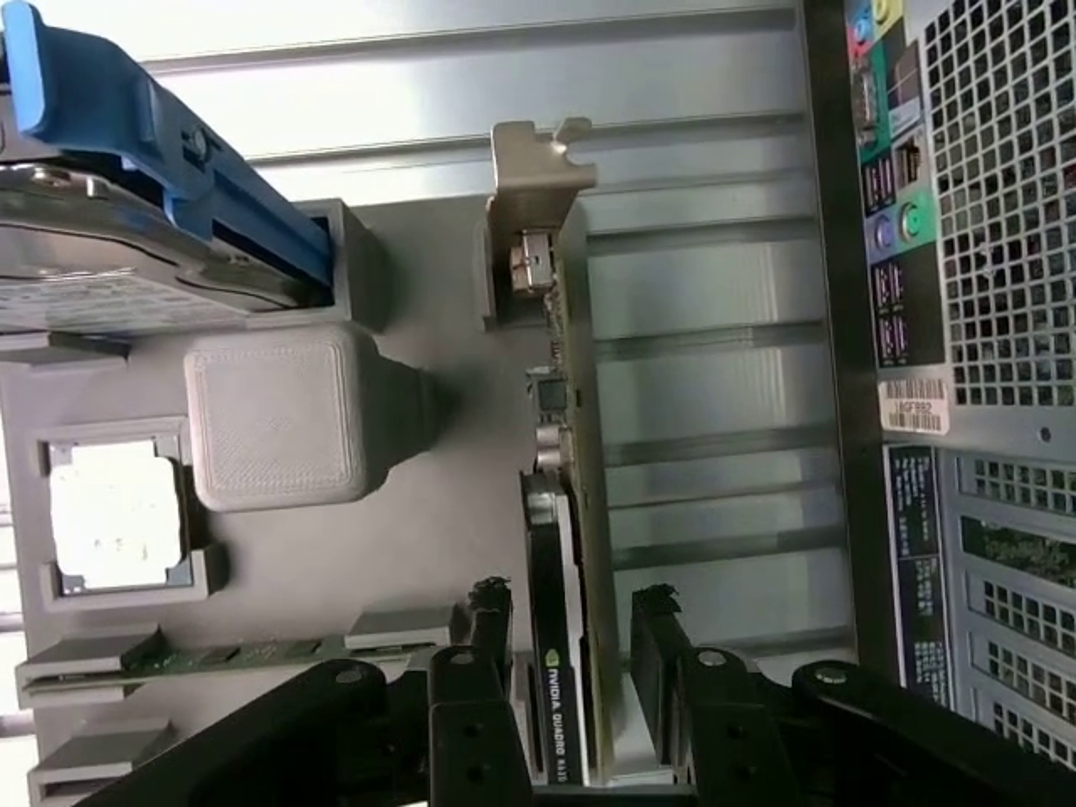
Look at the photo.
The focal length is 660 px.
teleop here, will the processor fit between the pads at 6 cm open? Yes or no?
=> Yes
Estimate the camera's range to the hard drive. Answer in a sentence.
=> The distance between the camera and the hard drive comes out to 13.7 cm.
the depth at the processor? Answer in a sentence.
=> The z-distance from the camera to the processor is 22.5 cm.
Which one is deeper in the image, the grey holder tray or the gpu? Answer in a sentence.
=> In this photo, of the gpu and the grey holder tray, the more distant one is the grey holder tray.
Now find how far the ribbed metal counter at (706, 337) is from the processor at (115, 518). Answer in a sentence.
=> The distance of the processor from the ribbed metal counter is about 21.9 cm.
